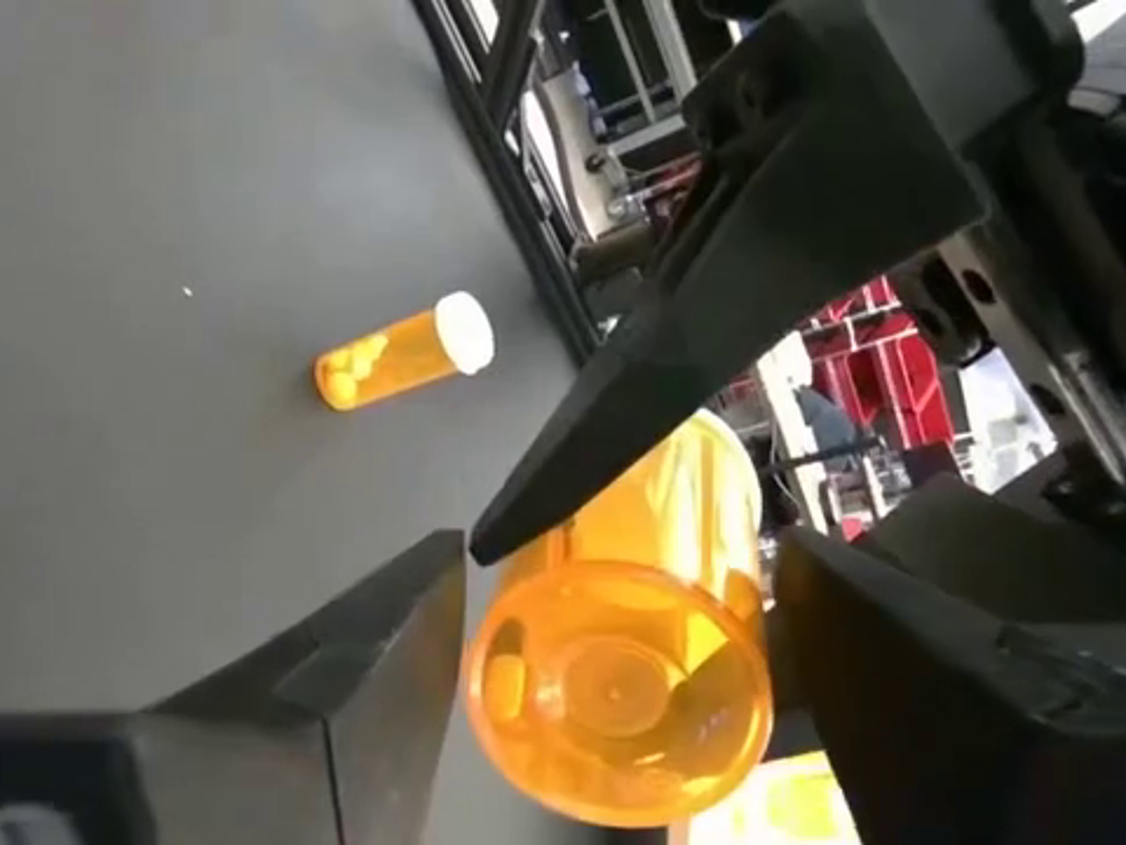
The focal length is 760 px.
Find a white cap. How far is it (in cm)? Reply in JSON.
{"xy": [465, 336], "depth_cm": 25.8}
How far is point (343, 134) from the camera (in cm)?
33.2
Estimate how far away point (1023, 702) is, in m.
0.059
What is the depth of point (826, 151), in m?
0.081
